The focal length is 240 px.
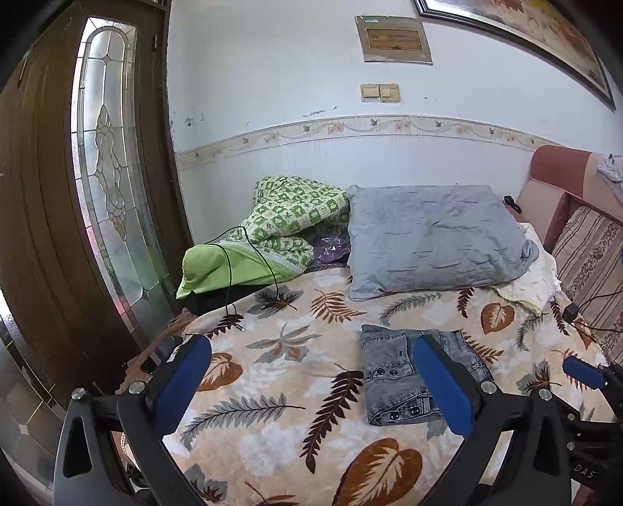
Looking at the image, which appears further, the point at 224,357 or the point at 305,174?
the point at 305,174

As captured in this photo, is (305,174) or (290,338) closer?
(290,338)

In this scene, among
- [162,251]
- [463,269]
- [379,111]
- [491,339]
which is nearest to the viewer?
[491,339]

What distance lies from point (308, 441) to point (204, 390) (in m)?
0.241

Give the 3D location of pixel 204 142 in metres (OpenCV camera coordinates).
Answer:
(-0.553, -0.654, 1.037)

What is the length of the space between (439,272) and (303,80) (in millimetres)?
981

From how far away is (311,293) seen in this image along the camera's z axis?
732 millimetres

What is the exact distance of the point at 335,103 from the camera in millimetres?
873

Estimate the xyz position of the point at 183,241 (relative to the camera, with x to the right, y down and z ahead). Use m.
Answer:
(-0.678, -0.141, 1.151)

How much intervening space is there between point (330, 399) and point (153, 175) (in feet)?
3.786

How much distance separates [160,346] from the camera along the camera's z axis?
0.532 m

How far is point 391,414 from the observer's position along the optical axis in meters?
0.310

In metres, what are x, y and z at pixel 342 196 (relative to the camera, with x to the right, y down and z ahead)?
(0.114, -0.253, 0.820)

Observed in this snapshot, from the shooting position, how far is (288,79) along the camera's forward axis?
0.846m

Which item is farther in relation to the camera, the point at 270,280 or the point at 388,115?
the point at 388,115

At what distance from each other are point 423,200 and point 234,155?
0.890 metres

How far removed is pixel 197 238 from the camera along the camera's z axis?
4.200 ft

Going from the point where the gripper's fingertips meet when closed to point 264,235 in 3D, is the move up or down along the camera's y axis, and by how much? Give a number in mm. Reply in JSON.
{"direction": "up", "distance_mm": 137}

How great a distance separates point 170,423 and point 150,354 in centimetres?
61.3

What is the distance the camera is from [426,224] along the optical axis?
0.678 m

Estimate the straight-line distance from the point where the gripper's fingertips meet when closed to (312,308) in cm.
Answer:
54.7

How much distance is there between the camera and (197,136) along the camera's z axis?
102.7 cm

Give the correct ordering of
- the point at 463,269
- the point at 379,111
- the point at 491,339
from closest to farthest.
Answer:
the point at 491,339 → the point at 463,269 → the point at 379,111

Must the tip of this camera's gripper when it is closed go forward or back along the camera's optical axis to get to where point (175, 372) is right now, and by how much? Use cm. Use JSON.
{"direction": "back", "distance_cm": 5.6}

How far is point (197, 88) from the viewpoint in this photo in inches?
35.27

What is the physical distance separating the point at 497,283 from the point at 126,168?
57.97 inches

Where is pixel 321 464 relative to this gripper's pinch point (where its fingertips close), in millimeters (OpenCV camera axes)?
(17, 266, 144)
